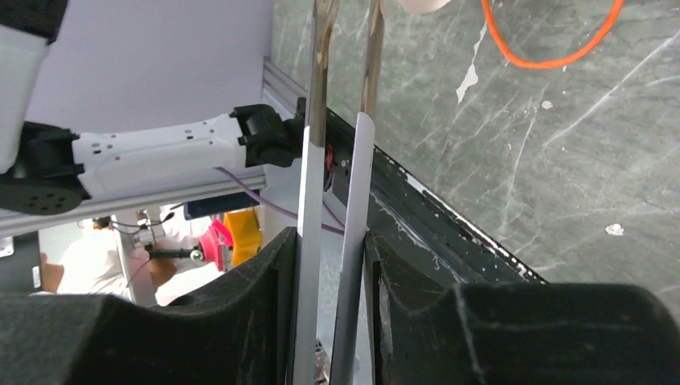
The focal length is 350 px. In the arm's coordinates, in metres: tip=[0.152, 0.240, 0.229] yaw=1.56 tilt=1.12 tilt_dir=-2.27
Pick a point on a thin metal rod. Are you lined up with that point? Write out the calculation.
Thin metal rod: at (364, 136)
Spot straight below the gripper: (587, 175)
Error right in the image ≈ 0.004 m
Error up in the image ≈ 0.041 m
Image right, in the arm's axes = (cos(yaw), sin(yaw)) = (cos(1.56), sin(1.56)) = (0.011, 1.000)
Image up, in the arm's axes = (-sin(yaw), cos(yaw)) = (-1.000, 0.011)
Move = error right × image right + error up × image up = 0.004 × (0.011, 1.000) + 0.041 × (-1.000, 0.011) = (-0.041, 0.004) m
New position = tip + move = (0.152, 0.240) + (-0.041, 0.004) = (0.111, 0.244) m
Length of the move = √((-0.041)² + 0.004²) = 0.041 m
Lined up (within 0.02 m)? 0.041 ≥ 0.02, so no
